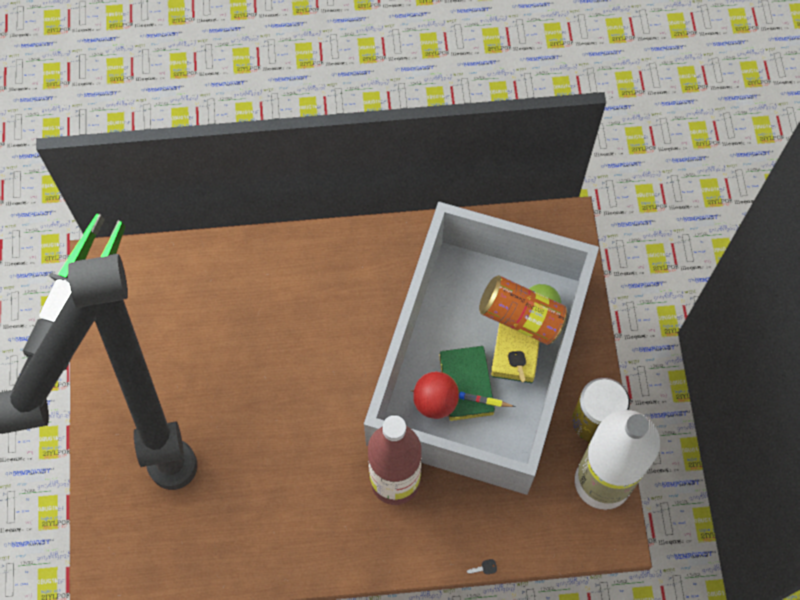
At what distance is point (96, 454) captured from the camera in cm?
200.4

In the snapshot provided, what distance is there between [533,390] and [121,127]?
148.3 cm

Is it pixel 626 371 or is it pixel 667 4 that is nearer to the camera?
pixel 626 371

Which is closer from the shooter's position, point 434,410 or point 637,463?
point 637,463

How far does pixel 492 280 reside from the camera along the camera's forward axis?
1967 mm

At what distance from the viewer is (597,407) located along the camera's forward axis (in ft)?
6.288

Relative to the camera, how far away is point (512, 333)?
6.568ft

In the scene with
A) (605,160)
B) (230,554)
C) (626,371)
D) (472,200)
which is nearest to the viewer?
(230,554)

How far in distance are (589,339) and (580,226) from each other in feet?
0.656

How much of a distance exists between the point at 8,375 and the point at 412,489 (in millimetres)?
1300

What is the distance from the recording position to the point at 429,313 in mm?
2087

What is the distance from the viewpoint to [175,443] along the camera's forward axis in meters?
1.847

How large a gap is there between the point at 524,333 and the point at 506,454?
0.193m

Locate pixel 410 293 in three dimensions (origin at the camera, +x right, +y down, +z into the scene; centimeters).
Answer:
(1.6, -1.0, 197.3)

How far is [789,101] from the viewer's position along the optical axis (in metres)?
3.118

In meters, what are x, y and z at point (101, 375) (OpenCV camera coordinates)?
(-0.475, 0.120, 2.052)

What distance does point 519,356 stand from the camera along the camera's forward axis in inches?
77.98
